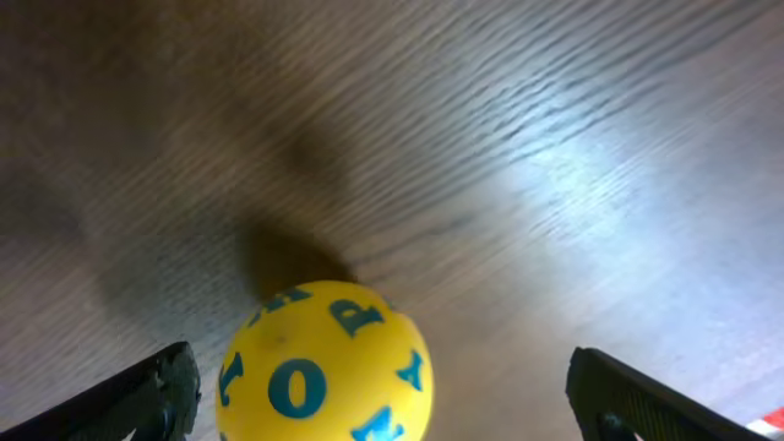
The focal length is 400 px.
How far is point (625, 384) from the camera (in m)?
0.074
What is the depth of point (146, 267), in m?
0.125
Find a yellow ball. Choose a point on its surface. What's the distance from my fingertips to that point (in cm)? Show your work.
Where the fingertips would meet: pixel (387, 365), depth ≈ 9.5 cm
Yellow ball: pixel (325, 379), depth ≈ 9.6 cm
Ahead = object depth - fingertip depth = 9.6 - 9.5 = 0.1 cm
Right of the fingertips ≈ -1.5 cm
Down from the fingertips ≈ 0.4 cm
Straight-line distance = √(ahead² + right² + down²) = √(0.1² + (-1.5)² + 0.4²) = 1.6 cm
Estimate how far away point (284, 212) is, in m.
0.126
